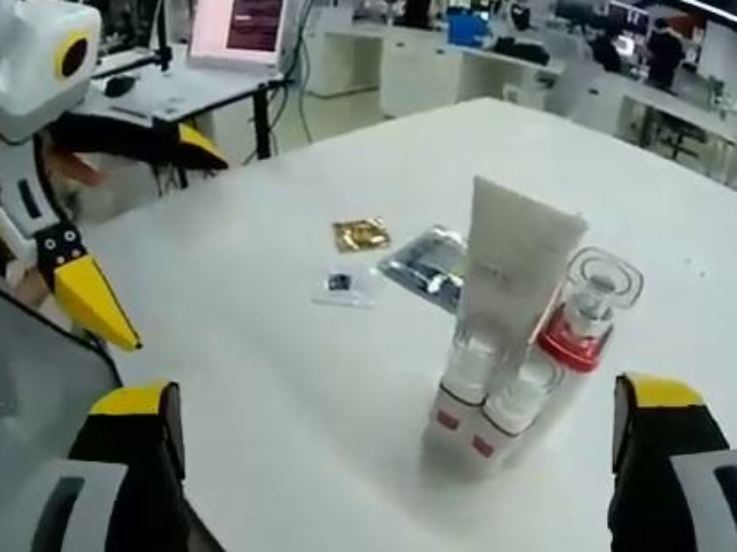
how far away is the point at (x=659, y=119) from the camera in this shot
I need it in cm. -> about 236.7 centimeters
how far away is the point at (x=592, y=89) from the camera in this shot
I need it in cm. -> about 173.6 centimeters
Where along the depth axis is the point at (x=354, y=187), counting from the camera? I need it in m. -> about 0.563 meters
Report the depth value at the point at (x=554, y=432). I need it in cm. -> about 25.9 centimeters
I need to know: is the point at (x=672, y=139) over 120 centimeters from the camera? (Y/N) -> Y
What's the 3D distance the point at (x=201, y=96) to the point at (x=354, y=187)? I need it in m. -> about 0.315 meters
